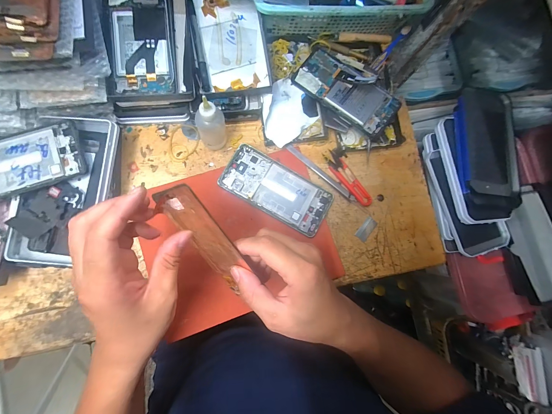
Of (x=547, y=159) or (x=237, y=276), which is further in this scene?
(x=547, y=159)

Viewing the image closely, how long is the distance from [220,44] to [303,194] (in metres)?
0.240

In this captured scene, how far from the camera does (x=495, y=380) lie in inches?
18.41

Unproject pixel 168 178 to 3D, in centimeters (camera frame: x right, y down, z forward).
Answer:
(-15.5, -4.1, 35.1)

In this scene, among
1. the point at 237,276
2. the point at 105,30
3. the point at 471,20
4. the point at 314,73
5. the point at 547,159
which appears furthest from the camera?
the point at 471,20

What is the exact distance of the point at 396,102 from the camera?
0.358 meters

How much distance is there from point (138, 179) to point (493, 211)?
537 millimetres

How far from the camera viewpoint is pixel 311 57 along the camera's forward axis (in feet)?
1.219

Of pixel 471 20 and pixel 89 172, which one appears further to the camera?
pixel 471 20

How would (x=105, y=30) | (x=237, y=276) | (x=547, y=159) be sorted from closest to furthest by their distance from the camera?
(x=237, y=276) < (x=105, y=30) < (x=547, y=159)

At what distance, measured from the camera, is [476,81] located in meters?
0.533

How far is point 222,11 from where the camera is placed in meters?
0.342

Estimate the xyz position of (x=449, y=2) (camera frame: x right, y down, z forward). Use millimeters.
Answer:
(193, -227, 271)

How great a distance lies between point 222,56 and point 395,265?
390mm

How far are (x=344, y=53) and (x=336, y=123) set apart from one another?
0.378ft

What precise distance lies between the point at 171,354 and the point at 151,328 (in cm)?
27.7

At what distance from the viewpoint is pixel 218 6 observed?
0.341 metres

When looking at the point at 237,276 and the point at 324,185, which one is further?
the point at 324,185

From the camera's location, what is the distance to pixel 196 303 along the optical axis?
0.323m

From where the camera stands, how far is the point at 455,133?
390 mm

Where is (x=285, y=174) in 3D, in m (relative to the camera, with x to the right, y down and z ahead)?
(0.014, -0.048, 0.362)

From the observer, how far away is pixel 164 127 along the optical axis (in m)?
0.358

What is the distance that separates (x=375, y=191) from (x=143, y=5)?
0.395 m
